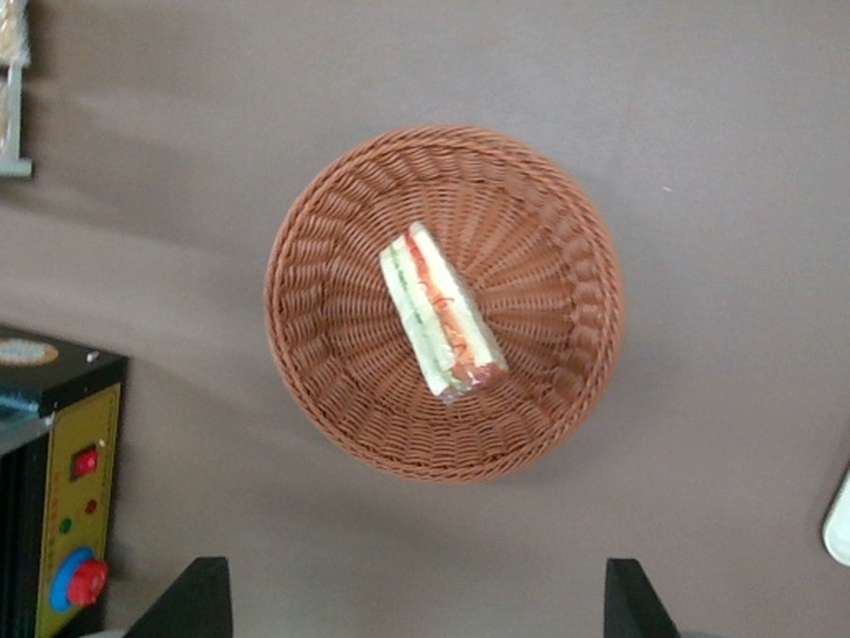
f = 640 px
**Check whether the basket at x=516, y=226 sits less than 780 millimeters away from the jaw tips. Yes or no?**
yes

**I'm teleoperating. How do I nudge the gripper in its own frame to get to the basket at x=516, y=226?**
53 millimeters right, 103 millimeters up and 396 millimeters forward

